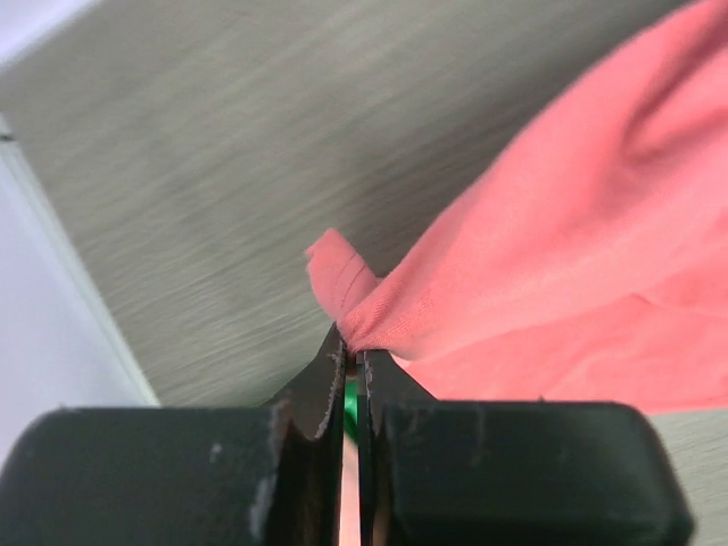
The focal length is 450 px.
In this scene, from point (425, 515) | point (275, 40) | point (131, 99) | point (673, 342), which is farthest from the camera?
point (131, 99)

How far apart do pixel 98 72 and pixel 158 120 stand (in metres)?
0.067

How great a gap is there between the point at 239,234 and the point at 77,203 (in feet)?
0.522

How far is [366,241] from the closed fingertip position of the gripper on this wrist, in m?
0.223

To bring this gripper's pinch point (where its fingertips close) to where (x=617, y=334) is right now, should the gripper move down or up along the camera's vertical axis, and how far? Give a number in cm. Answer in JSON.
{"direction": "down", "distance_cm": 2.5}

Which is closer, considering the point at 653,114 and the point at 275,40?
the point at 653,114

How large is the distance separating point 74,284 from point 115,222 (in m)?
0.090

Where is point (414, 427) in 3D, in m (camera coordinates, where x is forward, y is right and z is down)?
(0.034, 0.004, 0.011)

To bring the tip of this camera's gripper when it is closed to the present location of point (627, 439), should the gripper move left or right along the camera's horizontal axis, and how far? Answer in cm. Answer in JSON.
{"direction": "right", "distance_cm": 2.3}

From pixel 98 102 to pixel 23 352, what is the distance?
229 millimetres

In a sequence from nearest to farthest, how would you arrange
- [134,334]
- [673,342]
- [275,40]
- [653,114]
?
[653,114], [673,342], [275,40], [134,334]

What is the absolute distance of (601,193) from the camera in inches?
9.43

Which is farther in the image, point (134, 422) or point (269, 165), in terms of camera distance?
point (269, 165)

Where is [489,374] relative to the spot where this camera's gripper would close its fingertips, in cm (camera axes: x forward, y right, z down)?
(18.7, 9.7, 5.7)

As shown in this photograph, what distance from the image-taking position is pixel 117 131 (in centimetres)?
38.5

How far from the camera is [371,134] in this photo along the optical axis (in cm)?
35.2

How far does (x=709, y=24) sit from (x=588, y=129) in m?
0.095

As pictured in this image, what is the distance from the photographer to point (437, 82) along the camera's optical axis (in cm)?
33.7

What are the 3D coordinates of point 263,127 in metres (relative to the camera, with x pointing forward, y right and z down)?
(0.364, -0.083, -0.121)

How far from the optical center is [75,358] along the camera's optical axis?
43.3 cm

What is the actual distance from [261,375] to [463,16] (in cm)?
33.7

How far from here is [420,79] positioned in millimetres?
338

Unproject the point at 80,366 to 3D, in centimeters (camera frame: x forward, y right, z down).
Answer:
(43.4, -28.0, 9.0)

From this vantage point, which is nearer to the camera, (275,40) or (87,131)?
(275,40)

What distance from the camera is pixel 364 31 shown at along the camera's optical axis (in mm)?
339

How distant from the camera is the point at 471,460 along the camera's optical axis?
32 mm

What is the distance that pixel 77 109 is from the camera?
1.271 ft
